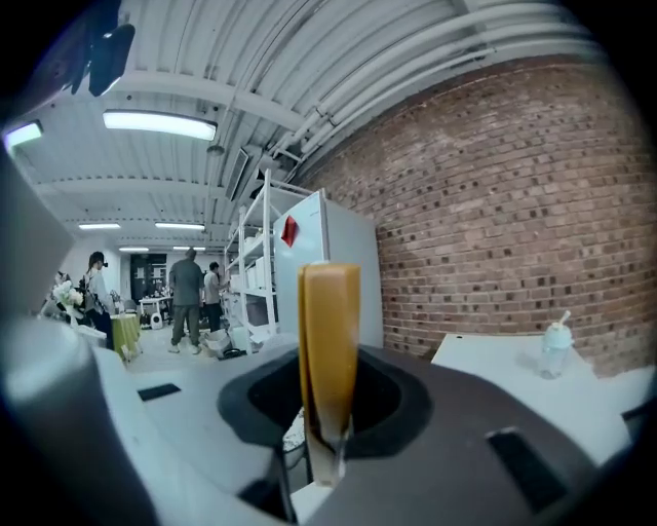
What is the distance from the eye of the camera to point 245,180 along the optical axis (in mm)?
2026

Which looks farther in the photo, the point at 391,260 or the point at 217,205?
the point at 217,205

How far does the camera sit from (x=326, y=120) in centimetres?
116.7

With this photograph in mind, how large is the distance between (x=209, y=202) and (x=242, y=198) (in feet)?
3.285

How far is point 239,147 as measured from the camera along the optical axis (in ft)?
5.379

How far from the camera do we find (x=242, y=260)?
1.781m

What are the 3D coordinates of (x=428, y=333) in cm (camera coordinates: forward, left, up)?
(88.2, -64.8, -44.6)

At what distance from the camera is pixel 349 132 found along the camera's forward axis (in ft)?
4.351

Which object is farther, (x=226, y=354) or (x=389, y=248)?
(x=226, y=354)

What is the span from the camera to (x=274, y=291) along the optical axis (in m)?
1.076

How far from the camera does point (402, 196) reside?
3.317 feet

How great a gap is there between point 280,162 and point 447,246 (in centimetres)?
202.7

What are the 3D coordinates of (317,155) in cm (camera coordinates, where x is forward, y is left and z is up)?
(167.2, 15.8, 135.6)

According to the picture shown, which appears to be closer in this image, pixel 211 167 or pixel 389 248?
pixel 389 248

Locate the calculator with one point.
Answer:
(329, 340)

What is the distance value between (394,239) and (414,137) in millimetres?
823

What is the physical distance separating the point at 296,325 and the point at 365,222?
31.46 inches

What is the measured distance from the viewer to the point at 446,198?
0.799 meters
